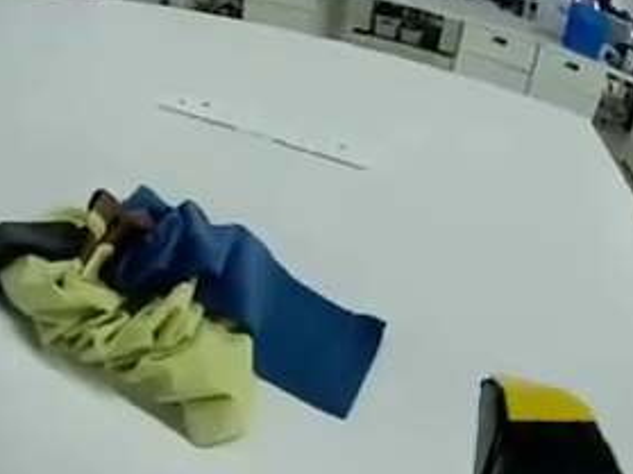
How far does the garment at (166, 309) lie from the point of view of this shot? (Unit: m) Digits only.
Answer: 0.272
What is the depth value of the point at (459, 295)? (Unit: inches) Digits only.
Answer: 16.4
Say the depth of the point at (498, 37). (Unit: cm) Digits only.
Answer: 201.9
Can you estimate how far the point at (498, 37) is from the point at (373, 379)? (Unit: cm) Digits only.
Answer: 214.0
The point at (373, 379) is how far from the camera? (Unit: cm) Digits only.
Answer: 32.5
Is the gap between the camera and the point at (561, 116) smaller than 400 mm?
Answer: No.
